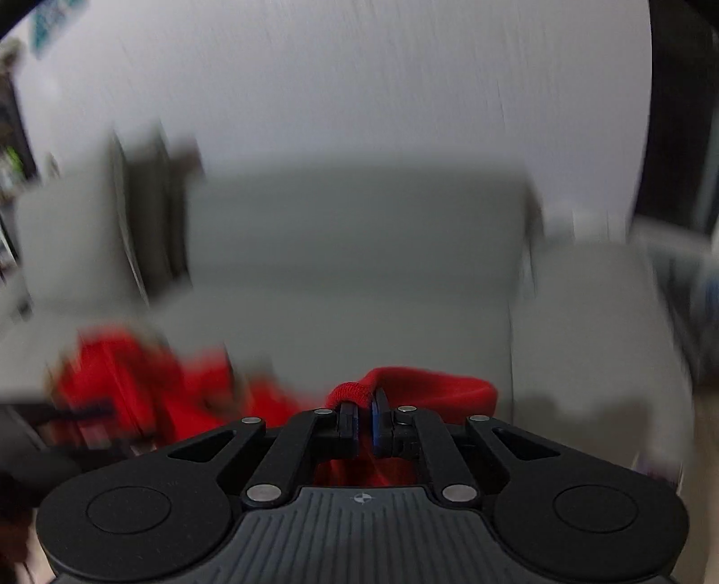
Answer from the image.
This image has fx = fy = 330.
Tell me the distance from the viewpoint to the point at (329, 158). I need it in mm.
684 mm
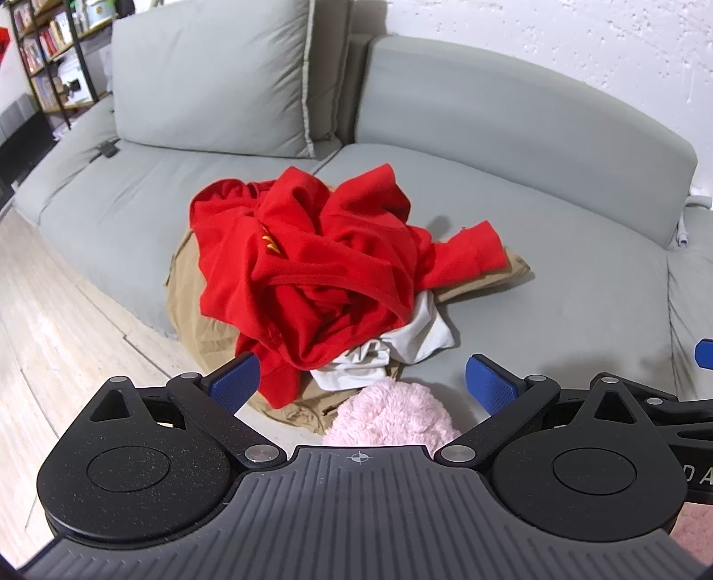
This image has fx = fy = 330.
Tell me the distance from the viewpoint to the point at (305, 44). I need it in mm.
513 mm
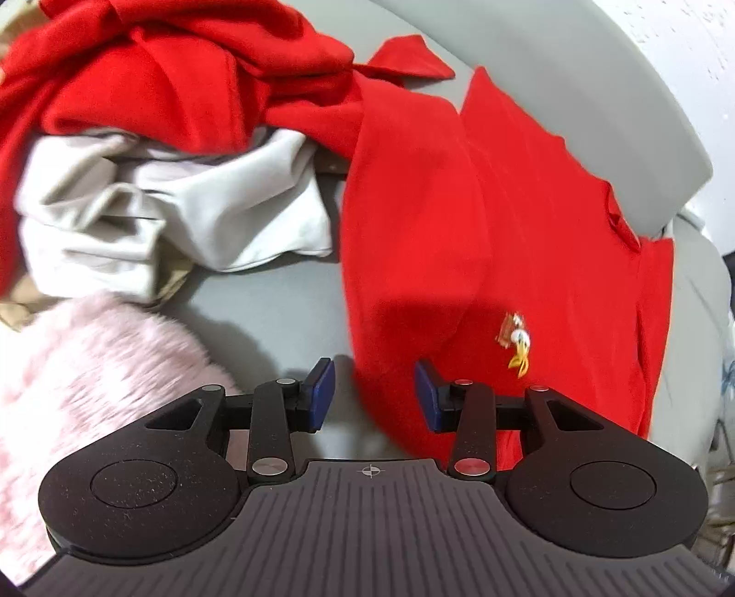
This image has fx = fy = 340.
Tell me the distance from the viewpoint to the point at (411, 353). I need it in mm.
202 mm
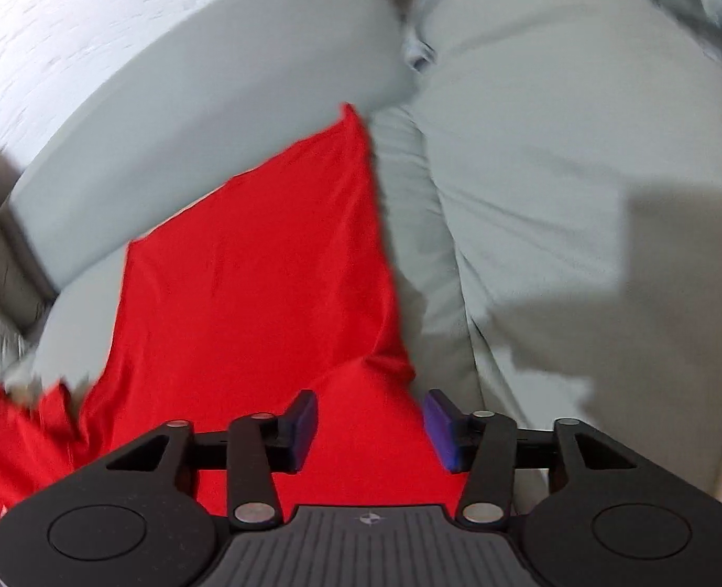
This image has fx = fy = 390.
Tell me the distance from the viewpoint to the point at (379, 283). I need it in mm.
282 mm
